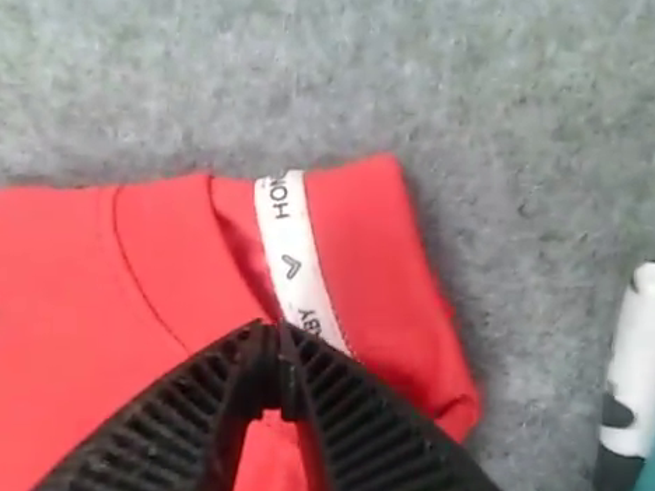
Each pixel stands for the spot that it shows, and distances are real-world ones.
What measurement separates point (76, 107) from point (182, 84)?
0.03 metres

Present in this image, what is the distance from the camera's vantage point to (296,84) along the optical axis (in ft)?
0.47

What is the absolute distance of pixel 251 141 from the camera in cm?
14.5

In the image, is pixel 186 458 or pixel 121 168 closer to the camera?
pixel 186 458

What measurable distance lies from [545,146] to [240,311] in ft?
0.25

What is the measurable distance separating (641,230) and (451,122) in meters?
0.05

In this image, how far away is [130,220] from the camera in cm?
13.7

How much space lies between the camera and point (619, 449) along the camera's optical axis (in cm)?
14.7

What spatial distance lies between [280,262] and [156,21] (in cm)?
6.0

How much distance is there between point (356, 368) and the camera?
113 mm

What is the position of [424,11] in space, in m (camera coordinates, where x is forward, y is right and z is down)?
(0.139, 0.021, -0.050)

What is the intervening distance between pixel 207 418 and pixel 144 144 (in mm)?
73

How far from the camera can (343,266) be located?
13.7cm

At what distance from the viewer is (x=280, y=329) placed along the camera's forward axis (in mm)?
127

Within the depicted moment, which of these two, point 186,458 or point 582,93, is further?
point 582,93

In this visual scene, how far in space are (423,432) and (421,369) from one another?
0.04 meters

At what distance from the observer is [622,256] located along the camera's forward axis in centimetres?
14.8

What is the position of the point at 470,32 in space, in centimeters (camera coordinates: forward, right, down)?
(13.9, 3.1, -4.6)

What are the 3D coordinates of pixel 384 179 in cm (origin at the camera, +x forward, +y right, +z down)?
(13.4, 1.2, -1.4)

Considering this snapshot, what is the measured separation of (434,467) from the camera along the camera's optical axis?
0.302 feet

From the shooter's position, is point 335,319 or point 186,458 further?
point 335,319
